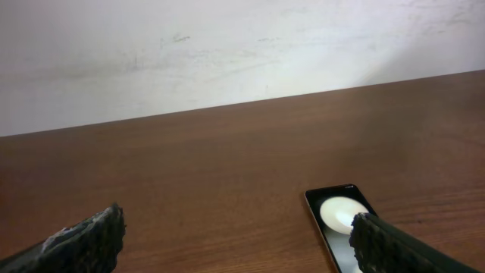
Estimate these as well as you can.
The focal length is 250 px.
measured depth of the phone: 30.5 centimeters
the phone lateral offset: right 11.6 centimeters
